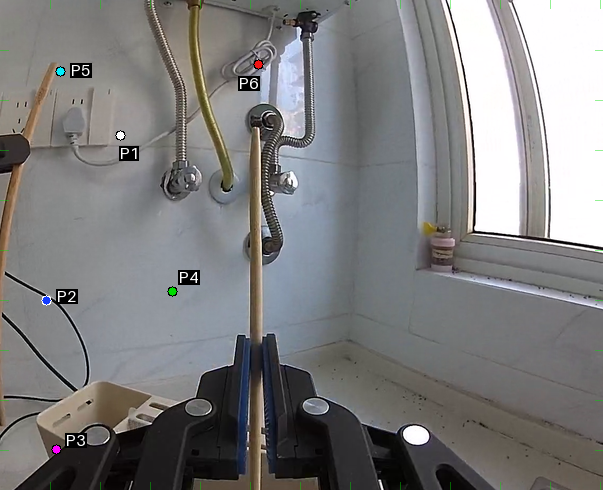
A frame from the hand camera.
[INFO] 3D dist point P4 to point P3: 33.4 cm
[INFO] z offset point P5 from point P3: 18.7 cm
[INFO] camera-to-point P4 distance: 45.5 cm
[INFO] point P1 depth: 38.6 cm
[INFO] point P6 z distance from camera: 45.8 cm
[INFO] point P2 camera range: 34.3 cm
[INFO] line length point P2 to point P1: 25.7 cm
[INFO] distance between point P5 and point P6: 30.5 cm
